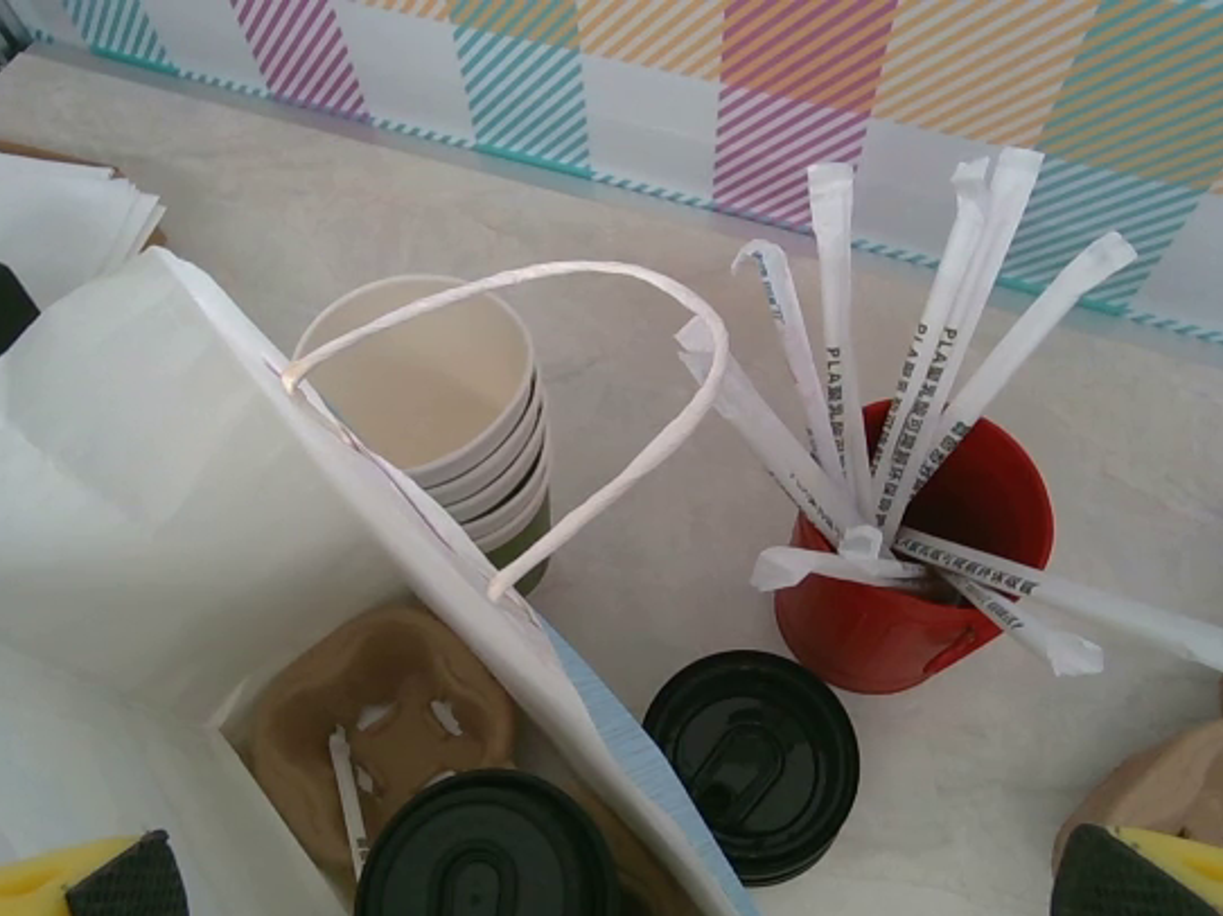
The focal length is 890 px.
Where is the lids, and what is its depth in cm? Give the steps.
Pixel: (750, 763)
Endpoints: (706, 658), (827, 848)
Size in the image = √((827 - 706)² + (848 - 658)²) = 225 px
True size ≈ 8.9 cm
Depth = focal length × true size / size in the image = 890 × 8.9 / 225 = 35.2 cm
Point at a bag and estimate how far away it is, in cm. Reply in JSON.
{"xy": [95, 520], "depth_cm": 25.8}
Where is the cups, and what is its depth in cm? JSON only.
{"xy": [434, 407], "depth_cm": 36.4}
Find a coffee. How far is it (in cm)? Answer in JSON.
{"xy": [490, 914], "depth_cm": 28.2}
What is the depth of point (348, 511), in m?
0.34
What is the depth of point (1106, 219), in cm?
48.5
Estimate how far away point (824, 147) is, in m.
0.52
